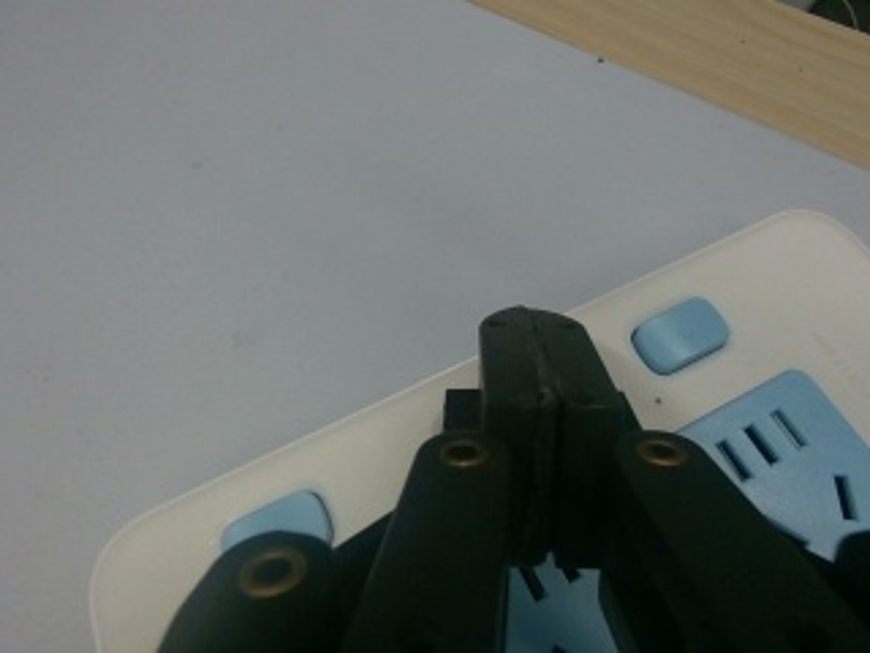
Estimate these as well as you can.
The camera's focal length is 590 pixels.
how wide would u say the blue button is
A rough figure will do.
11 millimetres
I need the actual distance from the blue socket at [808, 455] to the blue button at [681, 333], not the on-screen one.
[A] 65 millimetres [B] 31 millimetres [C] 15 millimetres
B
What's the real length of the blue button, longest dimension? A rough figure will do.
18 millimetres
Please report the distance between the lens and the blue socket.
[A] 189 millimetres [B] 59 millimetres [C] 106 millimetres [D] 33 millimetres
C
